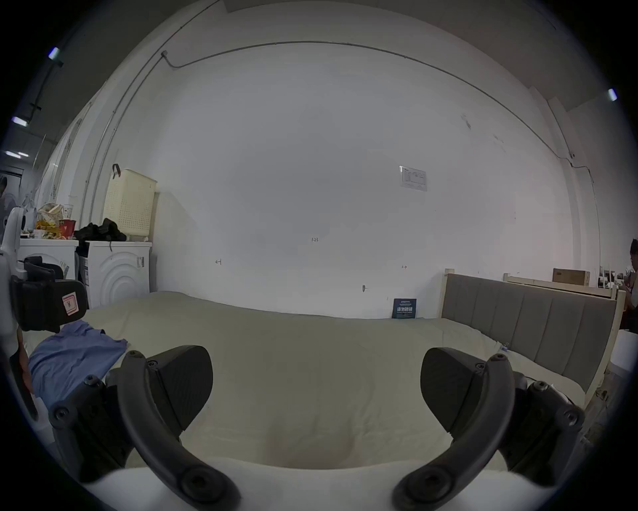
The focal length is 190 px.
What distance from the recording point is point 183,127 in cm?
115.6

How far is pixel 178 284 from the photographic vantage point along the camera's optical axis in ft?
3.819

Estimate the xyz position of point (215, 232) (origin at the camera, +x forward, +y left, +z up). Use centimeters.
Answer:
(116.4, 71.2, 15.9)

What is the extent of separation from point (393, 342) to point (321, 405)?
505 millimetres

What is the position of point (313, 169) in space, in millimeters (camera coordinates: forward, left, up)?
(1165, 35, 570)

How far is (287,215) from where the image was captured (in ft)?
3.824

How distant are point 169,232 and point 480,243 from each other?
2479 millimetres

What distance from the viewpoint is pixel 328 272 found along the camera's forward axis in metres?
1.168

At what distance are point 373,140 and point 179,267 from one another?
1.707 m

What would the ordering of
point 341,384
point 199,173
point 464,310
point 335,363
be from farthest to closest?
point 199,173 > point 464,310 > point 335,363 > point 341,384

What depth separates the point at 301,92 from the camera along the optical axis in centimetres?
116.2

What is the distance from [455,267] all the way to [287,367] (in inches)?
51.49

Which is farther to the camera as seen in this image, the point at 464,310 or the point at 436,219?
the point at 436,219

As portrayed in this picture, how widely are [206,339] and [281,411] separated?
1.449ft

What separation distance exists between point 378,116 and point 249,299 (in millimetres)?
1646

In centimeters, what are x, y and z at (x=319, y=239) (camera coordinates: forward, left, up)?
(116.7, 0.0, 10.3)

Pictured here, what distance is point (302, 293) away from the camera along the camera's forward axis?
116.6 cm

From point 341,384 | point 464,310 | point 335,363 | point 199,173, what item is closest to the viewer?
point 341,384

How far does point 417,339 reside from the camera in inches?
30.04

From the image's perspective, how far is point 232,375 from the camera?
1.410 feet

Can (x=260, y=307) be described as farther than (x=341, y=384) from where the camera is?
Yes

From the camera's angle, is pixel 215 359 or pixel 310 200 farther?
pixel 310 200

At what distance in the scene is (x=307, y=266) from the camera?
1167mm
